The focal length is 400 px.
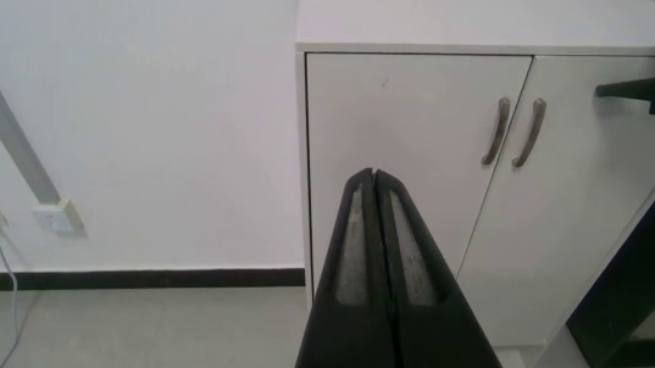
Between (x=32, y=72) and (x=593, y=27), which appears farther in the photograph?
(x=32, y=72)

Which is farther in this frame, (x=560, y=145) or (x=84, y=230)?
(x=84, y=230)

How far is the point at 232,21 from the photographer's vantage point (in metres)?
0.70

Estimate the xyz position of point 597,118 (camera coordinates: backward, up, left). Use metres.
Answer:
(-0.501, 0.083, -0.344)

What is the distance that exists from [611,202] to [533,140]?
207mm

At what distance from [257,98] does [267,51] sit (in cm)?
9.3

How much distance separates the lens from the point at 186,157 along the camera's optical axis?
86.6 centimetres

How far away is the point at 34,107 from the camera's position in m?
0.79

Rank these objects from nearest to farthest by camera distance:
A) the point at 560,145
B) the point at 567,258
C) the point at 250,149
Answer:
the point at 560,145, the point at 567,258, the point at 250,149

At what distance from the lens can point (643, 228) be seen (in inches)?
30.55

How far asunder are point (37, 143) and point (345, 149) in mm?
698

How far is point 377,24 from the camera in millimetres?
478

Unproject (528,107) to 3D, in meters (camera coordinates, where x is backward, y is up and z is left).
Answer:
(-0.489, 0.094, -0.248)

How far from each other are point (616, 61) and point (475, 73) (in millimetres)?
165

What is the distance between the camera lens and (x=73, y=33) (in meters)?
0.71

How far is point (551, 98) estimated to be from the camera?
1.580 ft

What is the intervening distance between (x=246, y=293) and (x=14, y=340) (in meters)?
0.58

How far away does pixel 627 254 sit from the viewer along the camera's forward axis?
81.4cm

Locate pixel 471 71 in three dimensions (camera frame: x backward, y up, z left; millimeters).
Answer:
(-456, 128, -164)

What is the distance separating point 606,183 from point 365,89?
15.43 inches

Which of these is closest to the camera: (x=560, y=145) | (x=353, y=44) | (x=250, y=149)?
(x=353, y=44)

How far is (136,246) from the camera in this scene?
40.62 inches

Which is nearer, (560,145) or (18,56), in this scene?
(560,145)
